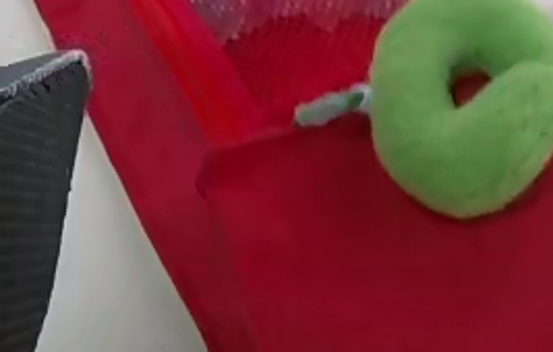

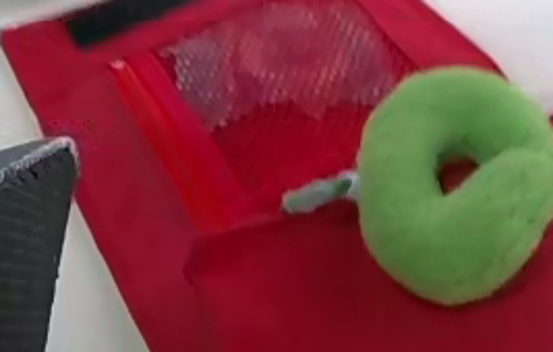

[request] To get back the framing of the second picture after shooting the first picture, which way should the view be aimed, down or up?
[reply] up
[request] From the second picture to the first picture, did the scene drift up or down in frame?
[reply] up
